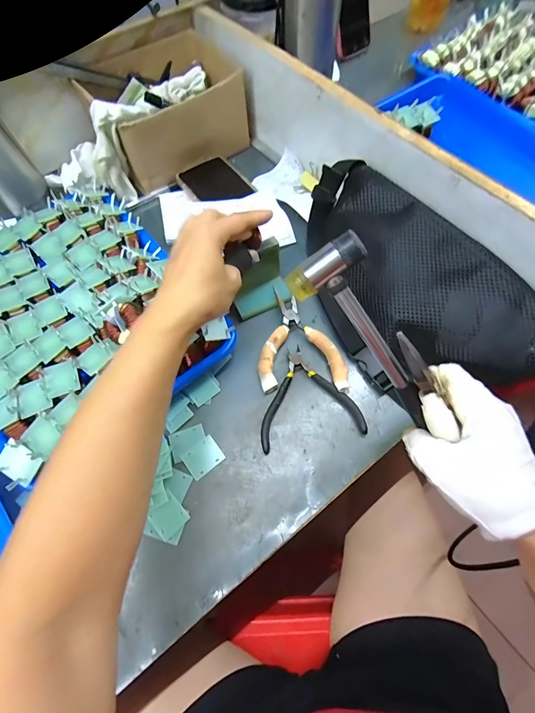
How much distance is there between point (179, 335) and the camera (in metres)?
0.26

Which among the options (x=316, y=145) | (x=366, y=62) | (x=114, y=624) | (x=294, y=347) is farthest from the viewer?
(x=366, y=62)

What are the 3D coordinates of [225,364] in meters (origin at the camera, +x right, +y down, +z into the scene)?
(-0.046, 0.009, 0.379)

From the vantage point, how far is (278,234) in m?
0.45

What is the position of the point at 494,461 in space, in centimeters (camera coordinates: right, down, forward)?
(15.4, 7.1, 23.5)

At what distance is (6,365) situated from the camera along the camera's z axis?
13.31 inches

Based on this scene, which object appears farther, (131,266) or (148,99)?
(148,99)

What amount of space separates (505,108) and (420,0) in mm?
381

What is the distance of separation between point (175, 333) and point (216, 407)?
0.12 m

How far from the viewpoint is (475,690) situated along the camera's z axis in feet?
1.32

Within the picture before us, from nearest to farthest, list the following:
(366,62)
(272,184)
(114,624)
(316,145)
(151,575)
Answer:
(114,624) < (151,575) < (316,145) < (272,184) < (366,62)

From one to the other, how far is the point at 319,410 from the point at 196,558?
0.577 feet

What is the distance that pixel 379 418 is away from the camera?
350 millimetres

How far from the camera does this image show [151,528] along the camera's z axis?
31.2 cm

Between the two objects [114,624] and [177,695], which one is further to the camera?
[177,695]

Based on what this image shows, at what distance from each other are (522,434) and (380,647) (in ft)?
1.19

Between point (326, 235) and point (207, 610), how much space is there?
404mm

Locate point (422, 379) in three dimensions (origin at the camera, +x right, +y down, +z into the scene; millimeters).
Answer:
(112, 17, 250)

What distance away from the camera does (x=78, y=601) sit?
17.3 centimetres

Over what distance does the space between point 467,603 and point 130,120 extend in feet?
2.44

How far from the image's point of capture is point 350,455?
336 millimetres

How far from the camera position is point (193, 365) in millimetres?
360

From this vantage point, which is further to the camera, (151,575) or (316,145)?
(316,145)
